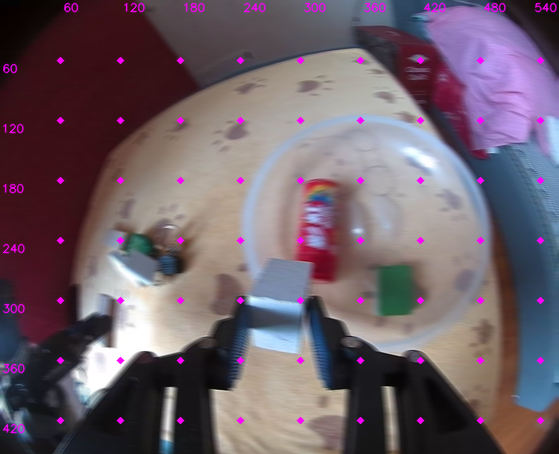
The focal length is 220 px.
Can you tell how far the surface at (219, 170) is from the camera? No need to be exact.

It's about 269 millimeters away.

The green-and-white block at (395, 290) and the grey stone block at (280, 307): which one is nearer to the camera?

The grey stone block.

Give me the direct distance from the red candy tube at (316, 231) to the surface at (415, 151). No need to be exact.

About 158 millimeters, straight-line.

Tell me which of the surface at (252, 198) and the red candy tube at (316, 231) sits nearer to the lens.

Should be the red candy tube at (316, 231).

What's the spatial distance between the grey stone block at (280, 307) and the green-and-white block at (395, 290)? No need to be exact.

About 97 millimeters apart.

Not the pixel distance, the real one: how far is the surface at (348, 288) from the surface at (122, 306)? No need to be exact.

They're about 321 millimeters apart.

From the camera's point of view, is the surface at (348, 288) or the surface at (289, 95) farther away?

The surface at (289, 95) is further away.

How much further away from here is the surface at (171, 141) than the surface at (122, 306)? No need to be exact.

The surface at (171, 141) is 86 millimeters farther back.

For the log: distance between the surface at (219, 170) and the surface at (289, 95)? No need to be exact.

Looks like 169 millimeters.

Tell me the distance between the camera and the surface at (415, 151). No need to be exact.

Roughly 192 millimeters.

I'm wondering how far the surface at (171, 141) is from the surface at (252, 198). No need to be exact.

288 millimeters or so.

